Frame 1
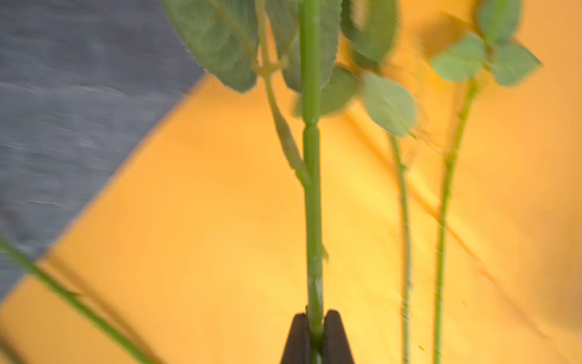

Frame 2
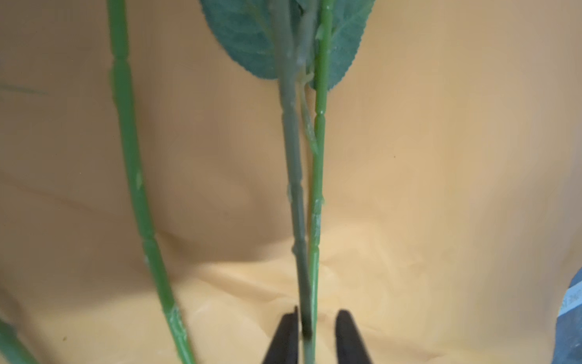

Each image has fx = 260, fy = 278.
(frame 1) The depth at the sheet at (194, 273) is 195 millimetres.
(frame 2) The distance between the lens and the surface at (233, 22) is 99 millimetres.
